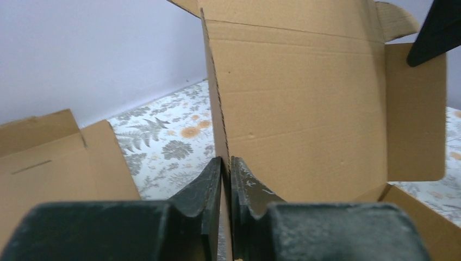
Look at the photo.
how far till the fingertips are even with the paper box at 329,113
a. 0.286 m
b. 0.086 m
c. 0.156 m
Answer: b
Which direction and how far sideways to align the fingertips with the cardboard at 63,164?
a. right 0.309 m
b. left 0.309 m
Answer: b
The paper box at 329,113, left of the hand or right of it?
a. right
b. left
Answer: a
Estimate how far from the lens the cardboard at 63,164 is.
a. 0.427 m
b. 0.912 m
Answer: a
